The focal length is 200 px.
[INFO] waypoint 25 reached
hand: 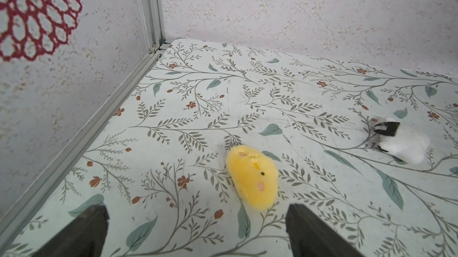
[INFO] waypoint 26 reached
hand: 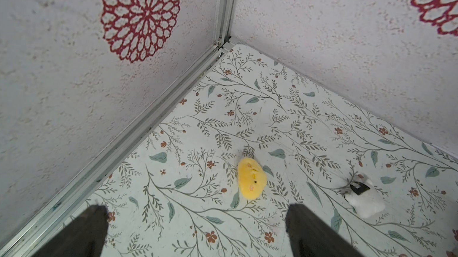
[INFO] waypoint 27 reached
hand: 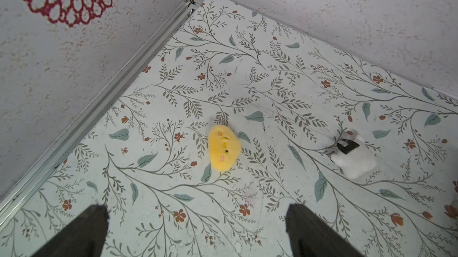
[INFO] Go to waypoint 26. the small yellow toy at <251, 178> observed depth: 0.327 m
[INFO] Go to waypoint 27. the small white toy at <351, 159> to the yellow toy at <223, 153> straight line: 0.178 m
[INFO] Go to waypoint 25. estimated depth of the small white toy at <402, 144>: 0.220 m
